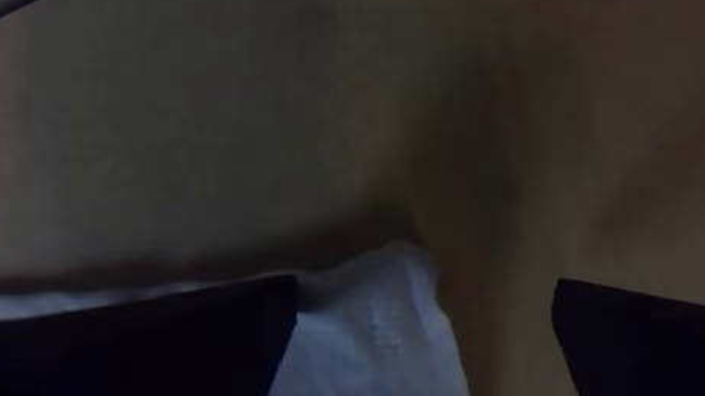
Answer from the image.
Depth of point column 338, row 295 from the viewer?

I'd estimate 122 millimeters.

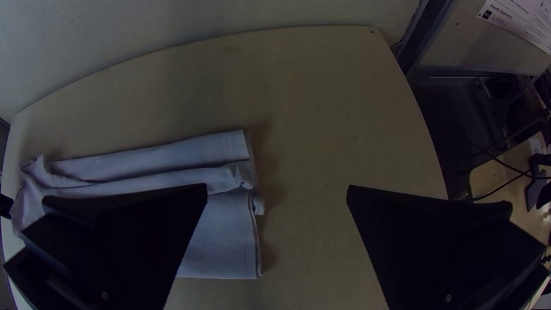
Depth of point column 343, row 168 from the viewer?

I'd estimate 295 millimeters.

